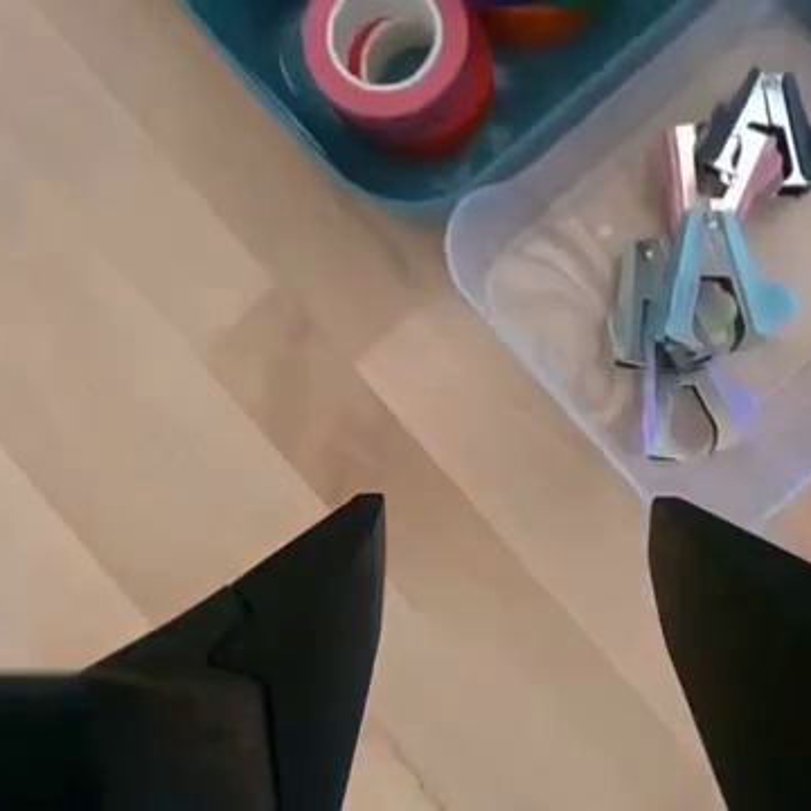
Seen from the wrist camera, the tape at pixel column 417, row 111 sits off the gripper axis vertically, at 6.2 cm up.
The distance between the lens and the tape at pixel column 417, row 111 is 26.4 cm.
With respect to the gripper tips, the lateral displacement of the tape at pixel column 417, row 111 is 2.5 cm to the left.
